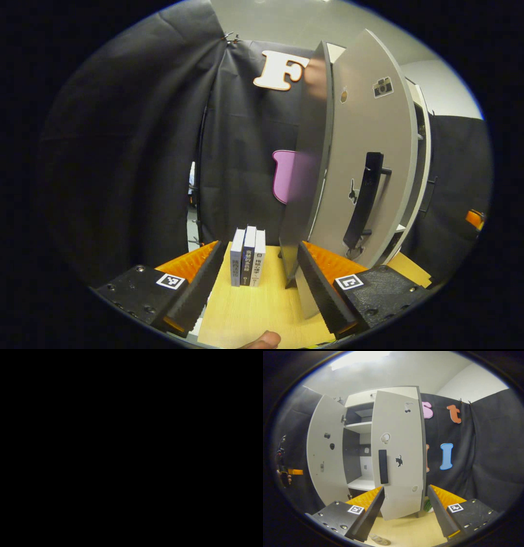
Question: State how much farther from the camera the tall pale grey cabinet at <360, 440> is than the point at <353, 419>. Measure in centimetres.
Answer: 16.5 centimeters

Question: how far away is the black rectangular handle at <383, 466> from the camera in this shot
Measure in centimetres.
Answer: 36.0 centimeters

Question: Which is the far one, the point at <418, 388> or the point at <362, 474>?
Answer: The point at <362, 474>

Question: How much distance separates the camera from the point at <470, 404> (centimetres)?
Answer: 71.8 centimeters

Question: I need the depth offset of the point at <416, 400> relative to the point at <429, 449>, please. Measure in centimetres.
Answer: -35.4 centimeters

